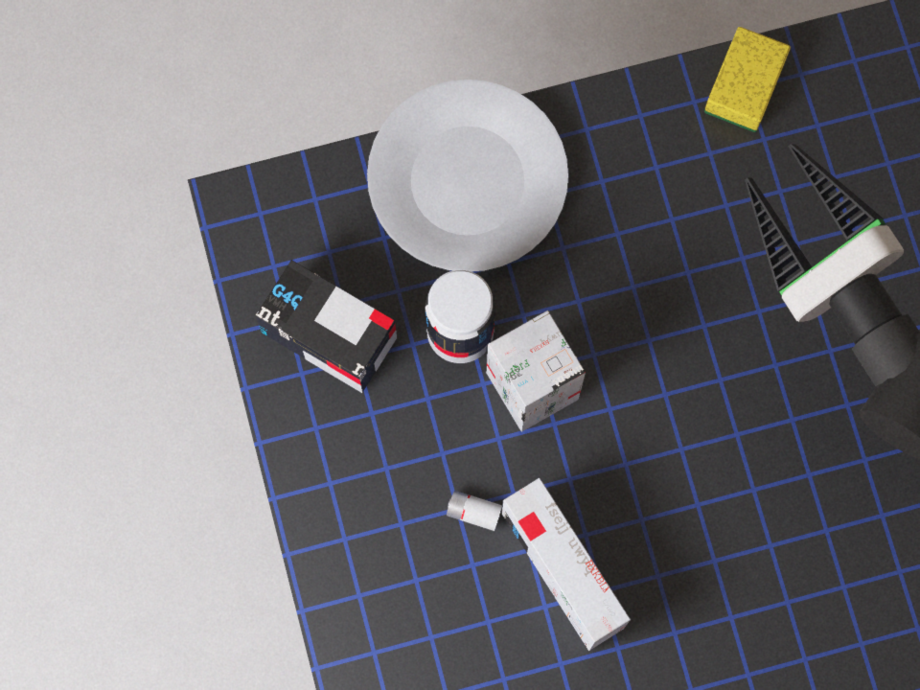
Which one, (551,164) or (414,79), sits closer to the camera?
(551,164)

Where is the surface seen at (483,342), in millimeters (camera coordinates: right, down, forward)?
(23, -2, 2165)

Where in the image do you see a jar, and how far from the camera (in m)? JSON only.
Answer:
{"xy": [460, 316], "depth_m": 2.099}

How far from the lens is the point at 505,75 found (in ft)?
9.929

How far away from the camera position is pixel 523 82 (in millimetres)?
3024

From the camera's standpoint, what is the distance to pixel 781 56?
7.403 feet

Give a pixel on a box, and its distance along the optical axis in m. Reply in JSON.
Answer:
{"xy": [327, 326], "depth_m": 2.151}

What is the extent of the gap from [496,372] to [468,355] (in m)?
0.053

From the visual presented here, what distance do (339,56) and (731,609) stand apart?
1168mm

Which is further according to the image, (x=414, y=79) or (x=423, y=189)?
(x=414, y=79)

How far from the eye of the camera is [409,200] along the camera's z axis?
2.253m

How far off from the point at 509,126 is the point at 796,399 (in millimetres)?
403

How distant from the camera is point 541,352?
2091mm

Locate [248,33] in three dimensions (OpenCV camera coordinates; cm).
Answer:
(-29.0, -42.8, 304.0)

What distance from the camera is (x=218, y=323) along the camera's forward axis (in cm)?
294.8

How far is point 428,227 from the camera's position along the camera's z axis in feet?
7.371

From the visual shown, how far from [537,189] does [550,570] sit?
407 millimetres

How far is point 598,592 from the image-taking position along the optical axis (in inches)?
81.90

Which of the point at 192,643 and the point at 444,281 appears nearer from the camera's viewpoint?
the point at 444,281
